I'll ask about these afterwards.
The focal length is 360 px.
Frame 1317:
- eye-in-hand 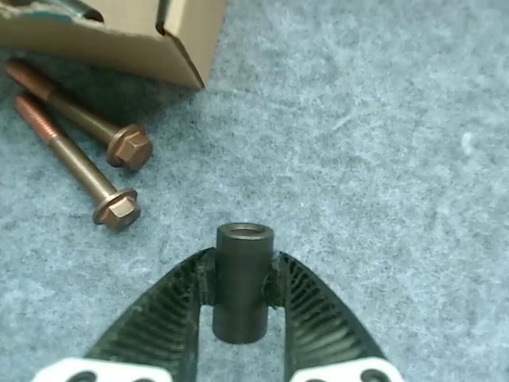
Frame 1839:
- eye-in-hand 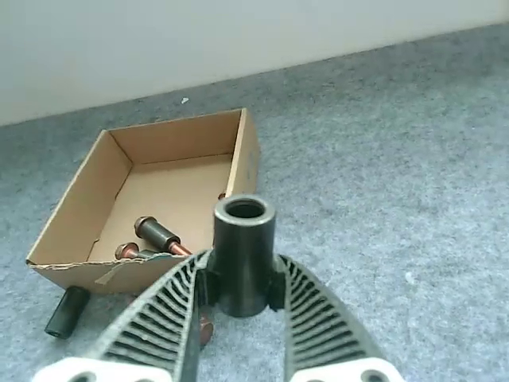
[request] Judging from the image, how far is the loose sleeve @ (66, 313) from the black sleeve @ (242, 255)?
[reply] around 0.232 meters
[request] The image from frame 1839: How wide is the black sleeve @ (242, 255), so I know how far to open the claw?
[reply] around 0.018 meters
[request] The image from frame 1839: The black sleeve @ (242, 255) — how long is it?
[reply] around 0.039 meters
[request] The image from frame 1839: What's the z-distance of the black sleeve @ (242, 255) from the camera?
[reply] around 0.099 meters
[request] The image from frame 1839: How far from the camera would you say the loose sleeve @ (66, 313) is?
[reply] around 0.269 meters
